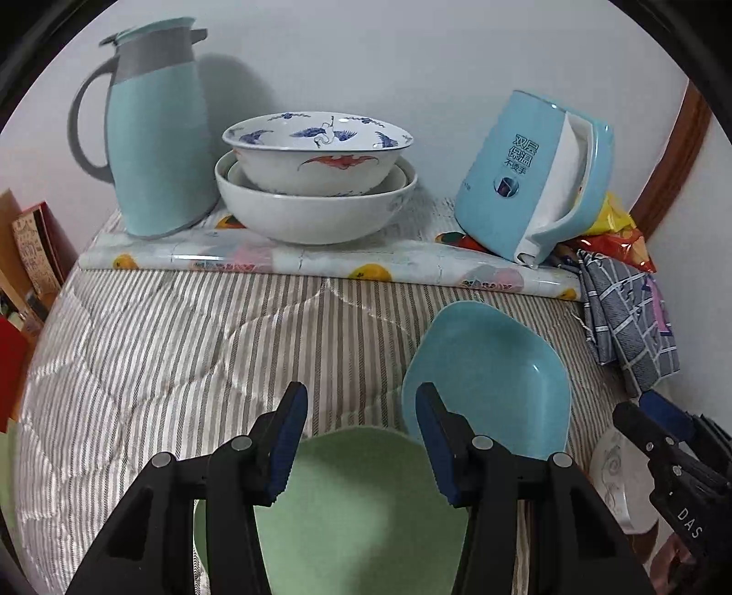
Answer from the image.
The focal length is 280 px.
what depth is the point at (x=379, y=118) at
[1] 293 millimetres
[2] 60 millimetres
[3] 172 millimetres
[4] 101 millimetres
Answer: 1
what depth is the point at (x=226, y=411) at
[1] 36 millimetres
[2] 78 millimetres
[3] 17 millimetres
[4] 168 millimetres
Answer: 4
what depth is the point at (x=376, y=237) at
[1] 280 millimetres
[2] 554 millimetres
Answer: 1
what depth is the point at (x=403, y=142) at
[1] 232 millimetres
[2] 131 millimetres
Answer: 1
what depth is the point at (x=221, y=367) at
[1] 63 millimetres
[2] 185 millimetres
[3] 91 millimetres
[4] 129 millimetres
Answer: 2
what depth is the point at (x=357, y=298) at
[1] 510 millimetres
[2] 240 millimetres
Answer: 2
